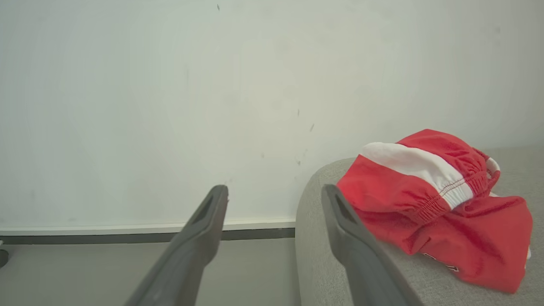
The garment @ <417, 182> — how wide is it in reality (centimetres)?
10.8
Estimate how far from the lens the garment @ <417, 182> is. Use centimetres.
20.6
